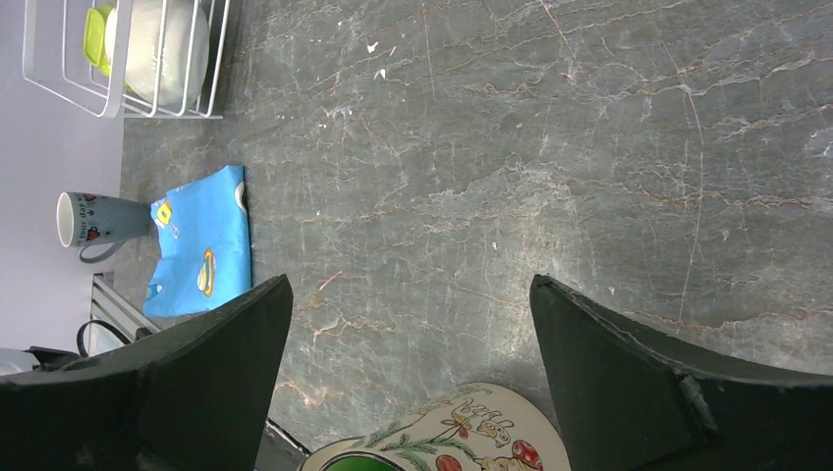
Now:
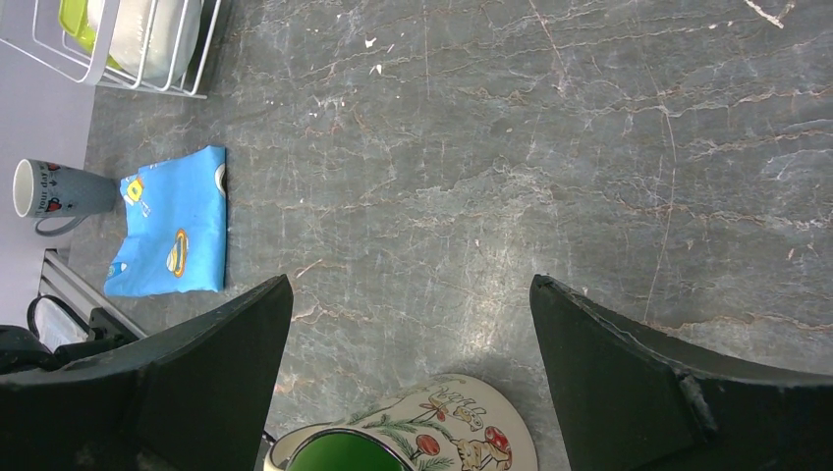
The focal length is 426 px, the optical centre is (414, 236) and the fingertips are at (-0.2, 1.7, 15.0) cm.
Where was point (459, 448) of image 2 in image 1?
[483, 467]
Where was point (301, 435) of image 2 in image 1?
[330, 451]
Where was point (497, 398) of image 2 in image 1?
[526, 408]
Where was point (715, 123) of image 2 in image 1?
[746, 98]
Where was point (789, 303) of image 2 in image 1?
out of view
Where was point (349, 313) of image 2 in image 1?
[372, 324]
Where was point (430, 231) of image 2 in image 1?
[446, 236]
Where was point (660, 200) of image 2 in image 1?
[688, 188]
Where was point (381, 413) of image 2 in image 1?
[401, 433]
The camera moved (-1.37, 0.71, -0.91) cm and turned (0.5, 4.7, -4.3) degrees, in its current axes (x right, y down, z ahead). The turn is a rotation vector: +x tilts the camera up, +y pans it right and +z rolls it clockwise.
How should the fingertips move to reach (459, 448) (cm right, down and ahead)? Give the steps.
Match in image 1: (483, 467)
Lens distortion: small
Corrected for the turn = (483, 467) rotated by (-0.5, -4.7, 4.3) degrees = (430, 473)
Parallax in x = 430 - 459 = -29 px
Pixels from centre = 430 - 414 = 16 px
Depth = (focal length * move right - pixels from centre * move ahead) / parallax = (426 * (-1.37) - 16 * (-0.91)) / (-29) = (-583.62 - (-14.56)) / (-29) = -569.06 / (-29) = 19.6 cm
Right of the camera = (x - centre x) * depth / focal length = (459 - 414) * 19.6 / 426 = 2.1 cm
Down from the camera = (y - centre y) * depth / focal length = (448 - 236) * 19.6 / 426 = 9.8 cm
From the fingertips = (right, down, depth) - fingertips = (2.1, 9.8, 19.6) - (-0.2, 1.7, 15.0) = (2.3, 8.1, 4.6) cm
Between the fingers? no
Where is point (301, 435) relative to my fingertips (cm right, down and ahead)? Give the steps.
Match in image 1: (330, 451)
Lens distortion: small
Corrected for the turn = (330, 451) rotated by (-0.5, -4.7, 4.3) degrees = (276, 452)
Parallax in x = 276 - 301 = -25 px
Pixels from centre = 276 - 414 = -138 px
Depth = (focal length * move right - pixels from centre * move ahead) / parallax = (426 * (-1.37) - (-138) * (-0.91)) / (-25) = (-583.62 - 125.58) / (-25) = -709.2 / (-25) = 28.4 cm
Right of the camera = (x - centre x) * depth / focal length = (301 - 414) * 28.4 / 426 = -7.5 cm
Down from the camera = (y - centre y) * depth / focal length = (435 - 236) * 28.4 / 426 = 13.3 cm
From the fingertips = (right, down, depth) - fingertips = (-7.5, 13.3, 28.4) - (-0.2, 1.7, 15.0) = (-7.3, 11.6, 13.4) cm
Between the fingers? no
